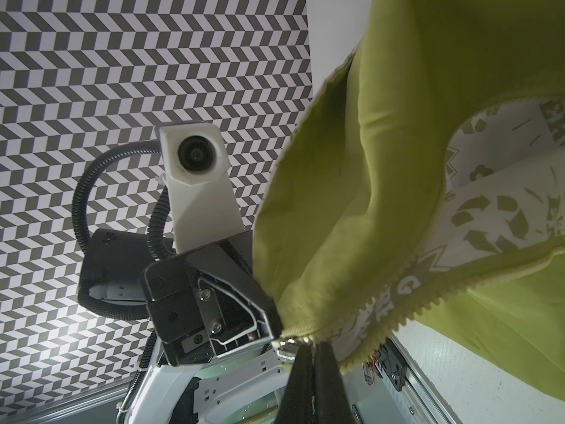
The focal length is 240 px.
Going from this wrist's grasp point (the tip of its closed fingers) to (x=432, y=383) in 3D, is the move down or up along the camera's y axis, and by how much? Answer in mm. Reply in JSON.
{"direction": "down", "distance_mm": 157}

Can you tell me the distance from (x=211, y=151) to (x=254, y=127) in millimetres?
473

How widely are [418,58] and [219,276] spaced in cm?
14.0

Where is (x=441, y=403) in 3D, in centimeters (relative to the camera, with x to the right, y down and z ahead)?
(19.9, 22.5, 27.5)

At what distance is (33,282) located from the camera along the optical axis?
2.007 feet

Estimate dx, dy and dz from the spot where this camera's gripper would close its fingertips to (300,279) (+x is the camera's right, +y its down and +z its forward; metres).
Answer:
(0.003, -0.023, 0.021)

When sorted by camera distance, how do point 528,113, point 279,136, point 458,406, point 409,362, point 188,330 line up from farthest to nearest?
point 279,136, point 409,362, point 458,406, point 188,330, point 528,113

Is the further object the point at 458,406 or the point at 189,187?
the point at 458,406

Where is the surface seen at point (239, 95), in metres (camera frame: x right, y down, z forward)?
(-0.098, -0.255, 0.575)

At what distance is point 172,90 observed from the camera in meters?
0.54

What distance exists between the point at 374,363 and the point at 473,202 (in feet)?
1.52

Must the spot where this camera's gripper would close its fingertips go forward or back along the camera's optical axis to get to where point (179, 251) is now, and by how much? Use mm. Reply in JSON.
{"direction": "forward", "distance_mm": 88}

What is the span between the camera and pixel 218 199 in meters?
0.18

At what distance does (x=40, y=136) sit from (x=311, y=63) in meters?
0.57

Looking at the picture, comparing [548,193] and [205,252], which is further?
[205,252]

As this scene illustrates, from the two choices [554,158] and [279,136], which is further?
[279,136]

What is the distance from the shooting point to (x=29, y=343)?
66.5cm

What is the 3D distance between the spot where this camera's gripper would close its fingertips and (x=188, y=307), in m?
0.10

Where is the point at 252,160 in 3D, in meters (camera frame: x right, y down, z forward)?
(-0.076, -0.126, 0.642)

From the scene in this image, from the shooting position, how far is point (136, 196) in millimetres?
597

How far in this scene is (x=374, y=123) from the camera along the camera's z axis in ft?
0.33

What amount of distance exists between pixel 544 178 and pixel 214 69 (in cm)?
58.6

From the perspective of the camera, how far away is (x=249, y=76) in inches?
22.19

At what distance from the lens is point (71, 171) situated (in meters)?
0.55

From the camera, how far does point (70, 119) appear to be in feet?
1.71

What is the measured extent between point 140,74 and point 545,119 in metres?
0.62

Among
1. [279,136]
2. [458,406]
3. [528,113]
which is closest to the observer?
[528,113]
